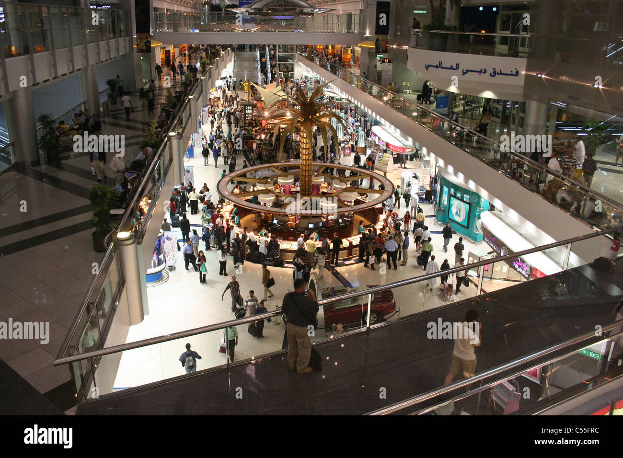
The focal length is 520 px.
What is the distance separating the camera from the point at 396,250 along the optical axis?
54.7 ft

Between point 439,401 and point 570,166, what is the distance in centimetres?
983

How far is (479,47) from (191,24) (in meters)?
27.2

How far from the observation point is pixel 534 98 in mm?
15609

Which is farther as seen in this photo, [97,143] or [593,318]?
[97,143]

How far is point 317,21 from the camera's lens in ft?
128

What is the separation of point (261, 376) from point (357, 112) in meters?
30.7

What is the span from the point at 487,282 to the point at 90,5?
28.7 metres

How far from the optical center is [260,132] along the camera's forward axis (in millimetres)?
30906

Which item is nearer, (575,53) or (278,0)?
(575,53)

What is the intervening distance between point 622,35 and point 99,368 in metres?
14.1

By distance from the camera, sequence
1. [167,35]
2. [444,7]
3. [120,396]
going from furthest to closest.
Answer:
[167,35] > [444,7] > [120,396]

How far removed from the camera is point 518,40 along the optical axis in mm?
15570

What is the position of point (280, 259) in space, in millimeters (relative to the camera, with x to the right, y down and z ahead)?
(-1079, 1062, 17766)

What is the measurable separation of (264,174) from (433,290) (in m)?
16.5

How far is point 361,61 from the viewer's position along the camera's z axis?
37.0 metres

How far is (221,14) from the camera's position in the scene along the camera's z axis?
3934 centimetres

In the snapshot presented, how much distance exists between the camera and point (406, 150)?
2189cm

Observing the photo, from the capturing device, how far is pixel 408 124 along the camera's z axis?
781 inches

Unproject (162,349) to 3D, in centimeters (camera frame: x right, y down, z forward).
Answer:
(-162, 131, 562)

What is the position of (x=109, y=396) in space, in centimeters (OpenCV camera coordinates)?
(-213, 176, 544)

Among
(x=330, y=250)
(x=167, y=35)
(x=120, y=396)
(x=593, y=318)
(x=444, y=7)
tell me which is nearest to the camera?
(x=120, y=396)

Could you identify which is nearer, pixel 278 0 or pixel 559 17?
pixel 559 17
